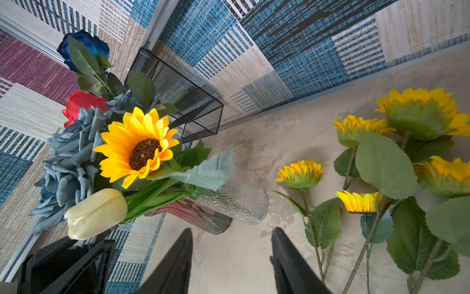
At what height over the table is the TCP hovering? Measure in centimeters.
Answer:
Approximately 27 centimeters
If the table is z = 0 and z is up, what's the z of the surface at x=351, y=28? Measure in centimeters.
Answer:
Approximately 10 centimeters
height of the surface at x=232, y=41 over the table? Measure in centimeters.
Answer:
Approximately 23 centimeters
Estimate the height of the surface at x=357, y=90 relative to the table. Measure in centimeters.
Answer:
Approximately 0 centimeters
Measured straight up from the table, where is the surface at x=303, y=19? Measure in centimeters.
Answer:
Approximately 17 centimeters
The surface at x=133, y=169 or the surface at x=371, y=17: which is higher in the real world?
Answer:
The surface at x=133, y=169
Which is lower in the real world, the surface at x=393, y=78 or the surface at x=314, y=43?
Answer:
The surface at x=393, y=78
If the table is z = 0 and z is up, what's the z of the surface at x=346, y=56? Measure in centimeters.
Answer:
Approximately 5 centimeters
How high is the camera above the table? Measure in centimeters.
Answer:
Approximately 35 centimeters
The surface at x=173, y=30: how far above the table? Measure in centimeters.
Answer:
Approximately 34 centimeters
